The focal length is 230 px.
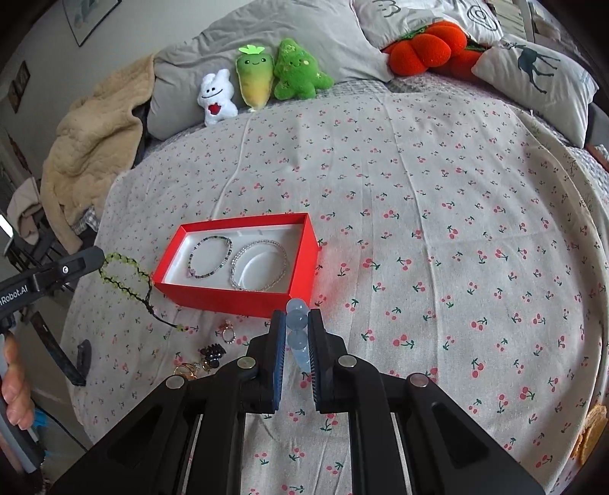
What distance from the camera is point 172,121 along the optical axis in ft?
2.27

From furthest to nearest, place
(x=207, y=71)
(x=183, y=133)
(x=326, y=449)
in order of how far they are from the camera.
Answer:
(x=183, y=133) > (x=207, y=71) > (x=326, y=449)

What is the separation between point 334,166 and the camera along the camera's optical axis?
34.6 centimetres

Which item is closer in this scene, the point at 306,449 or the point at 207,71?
the point at 306,449

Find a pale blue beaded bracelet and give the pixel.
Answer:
(297, 328)

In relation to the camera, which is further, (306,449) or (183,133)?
(183,133)

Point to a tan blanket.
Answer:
[91,149]

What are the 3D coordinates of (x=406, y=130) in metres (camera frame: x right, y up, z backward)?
(0.193, 0.226, -0.339)

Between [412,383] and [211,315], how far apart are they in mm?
246

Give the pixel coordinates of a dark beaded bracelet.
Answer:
[210, 262]

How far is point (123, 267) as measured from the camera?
1.193 ft

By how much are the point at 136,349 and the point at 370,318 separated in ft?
1.01

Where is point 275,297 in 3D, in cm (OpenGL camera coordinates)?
(-1.9, -3.3, -19.0)

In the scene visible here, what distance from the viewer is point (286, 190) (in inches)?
13.00

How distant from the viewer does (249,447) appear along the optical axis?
151 millimetres

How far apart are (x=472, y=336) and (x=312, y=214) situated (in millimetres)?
238

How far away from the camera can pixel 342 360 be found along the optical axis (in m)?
0.07

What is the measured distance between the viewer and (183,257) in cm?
27.8

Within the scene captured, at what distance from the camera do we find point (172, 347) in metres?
0.24

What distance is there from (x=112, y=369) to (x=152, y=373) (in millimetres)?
100

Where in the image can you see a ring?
[228,334]

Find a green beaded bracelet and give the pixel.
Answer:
(122, 272)

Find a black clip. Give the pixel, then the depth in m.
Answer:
(213,352), 0.213 m
